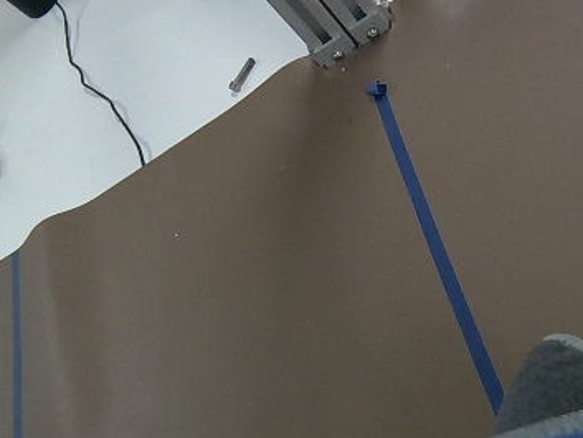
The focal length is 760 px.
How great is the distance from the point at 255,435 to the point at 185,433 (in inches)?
2.47

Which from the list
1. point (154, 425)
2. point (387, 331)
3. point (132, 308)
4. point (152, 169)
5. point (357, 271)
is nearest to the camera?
point (387, 331)

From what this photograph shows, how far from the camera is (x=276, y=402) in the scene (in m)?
0.524

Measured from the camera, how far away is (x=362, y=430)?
47.7 centimetres

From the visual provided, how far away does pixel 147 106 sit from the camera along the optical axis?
3.064 feet

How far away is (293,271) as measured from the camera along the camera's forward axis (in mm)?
564

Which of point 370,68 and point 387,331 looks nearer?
point 387,331

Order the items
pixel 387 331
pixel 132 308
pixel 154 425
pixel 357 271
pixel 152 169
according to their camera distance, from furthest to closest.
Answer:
pixel 152 169, pixel 132 308, pixel 154 425, pixel 357 271, pixel 387 331

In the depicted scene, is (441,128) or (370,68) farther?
(370,68)

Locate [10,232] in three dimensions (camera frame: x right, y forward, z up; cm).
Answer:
(-34.5, 98.9, -1.7)

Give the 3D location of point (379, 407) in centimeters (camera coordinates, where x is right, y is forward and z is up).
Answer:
(5.5, 47.7, -12.0)

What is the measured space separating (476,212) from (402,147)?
8.5cm

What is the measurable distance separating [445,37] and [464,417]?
0.943 ft

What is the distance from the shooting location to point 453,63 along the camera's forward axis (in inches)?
21.97

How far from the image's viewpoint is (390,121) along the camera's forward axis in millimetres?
570

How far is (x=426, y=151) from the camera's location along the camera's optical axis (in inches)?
21.22

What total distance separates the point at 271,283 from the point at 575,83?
25.7 centimetres

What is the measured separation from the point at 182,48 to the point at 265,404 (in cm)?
54.1

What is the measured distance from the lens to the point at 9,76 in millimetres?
1157

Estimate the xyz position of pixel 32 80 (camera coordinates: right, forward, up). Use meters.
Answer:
(-0.356, 1.113, 0.191)

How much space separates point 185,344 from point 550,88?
0.328 meters

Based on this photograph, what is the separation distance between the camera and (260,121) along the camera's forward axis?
2.137ft

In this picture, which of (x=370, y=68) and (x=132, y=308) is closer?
(x=370, y=68)
